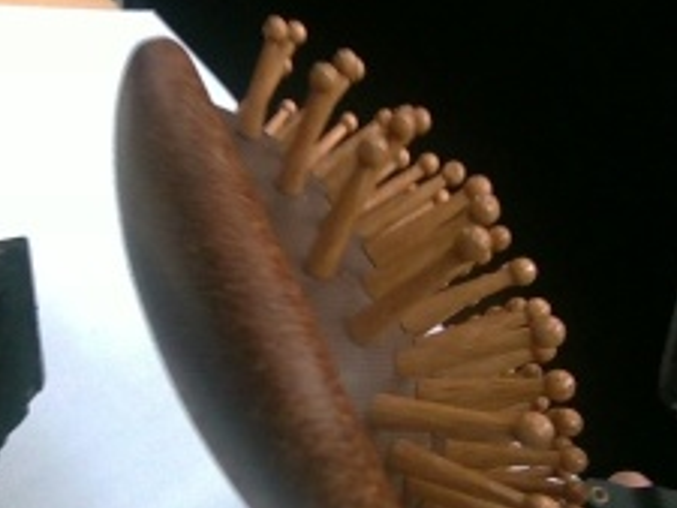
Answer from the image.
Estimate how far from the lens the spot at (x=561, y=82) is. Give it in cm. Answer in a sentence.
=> The spot at (x=561, y=82) sits 100.6 cm from the camera.
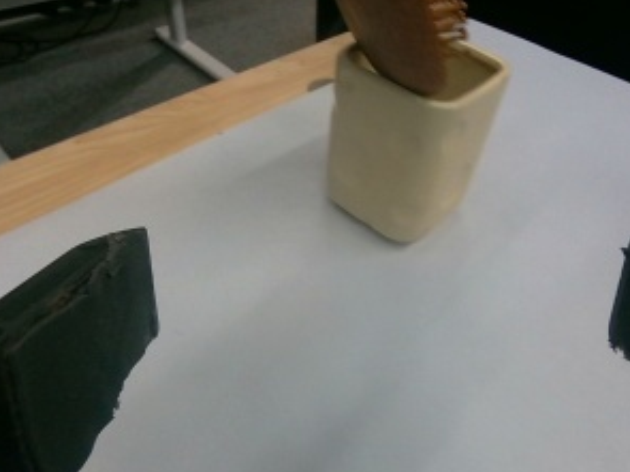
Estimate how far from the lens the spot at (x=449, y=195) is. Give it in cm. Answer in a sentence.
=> The spot at (x=449, y=195) sits 29.3 cm from the camera.
